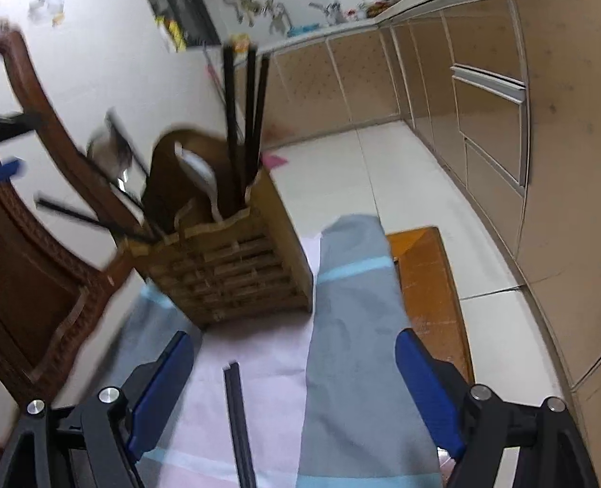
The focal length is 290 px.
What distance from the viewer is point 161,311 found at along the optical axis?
37.6 cm

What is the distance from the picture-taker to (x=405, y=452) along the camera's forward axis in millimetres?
145

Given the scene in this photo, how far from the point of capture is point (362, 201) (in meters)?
1.251

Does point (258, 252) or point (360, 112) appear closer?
point (258, 252)

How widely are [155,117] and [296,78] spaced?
114.2 centimetres

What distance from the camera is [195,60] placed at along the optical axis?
57.59 inches

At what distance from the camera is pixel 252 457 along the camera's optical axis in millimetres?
182

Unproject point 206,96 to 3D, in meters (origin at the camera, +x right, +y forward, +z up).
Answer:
(-0.557, 1.546, 0.888)

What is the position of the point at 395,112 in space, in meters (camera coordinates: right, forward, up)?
(0.691, 1.924, 0.962)

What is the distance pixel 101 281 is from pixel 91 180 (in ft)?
0.479

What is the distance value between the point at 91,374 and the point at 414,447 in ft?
1.281

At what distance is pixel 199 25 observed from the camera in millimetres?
1803

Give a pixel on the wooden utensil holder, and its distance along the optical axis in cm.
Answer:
(230,266), 25.4 cm

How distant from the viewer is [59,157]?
11.55 inches

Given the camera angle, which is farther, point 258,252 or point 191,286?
point 191,286

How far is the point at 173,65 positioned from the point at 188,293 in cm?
150.1

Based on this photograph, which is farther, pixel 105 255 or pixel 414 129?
pixel 414 129

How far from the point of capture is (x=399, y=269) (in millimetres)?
295
